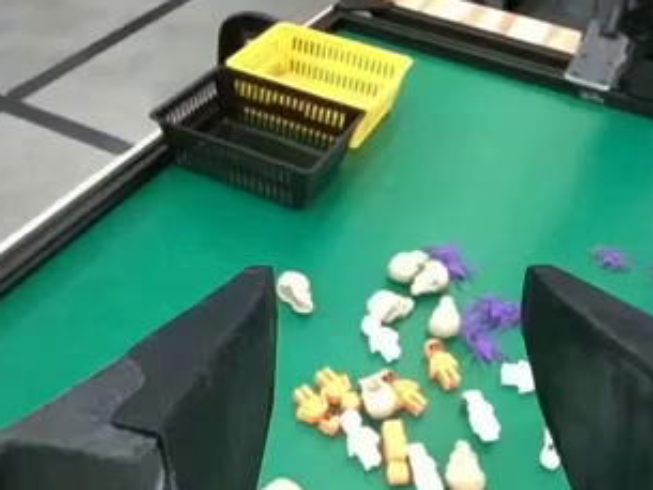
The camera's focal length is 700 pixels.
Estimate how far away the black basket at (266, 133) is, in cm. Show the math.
Actual size ≈ 15.7 cm
Edge pixels: (160, 105), (337, 162)
Size in the image = √((337 - 160)² + (162 - 105)²) = 186 px
Distance = focal length · actual size / size in the image = 700 · 15.7 / 186 = 59.1 cm
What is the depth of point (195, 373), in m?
0.070
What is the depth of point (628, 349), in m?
0.075
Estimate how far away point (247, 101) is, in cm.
64.0
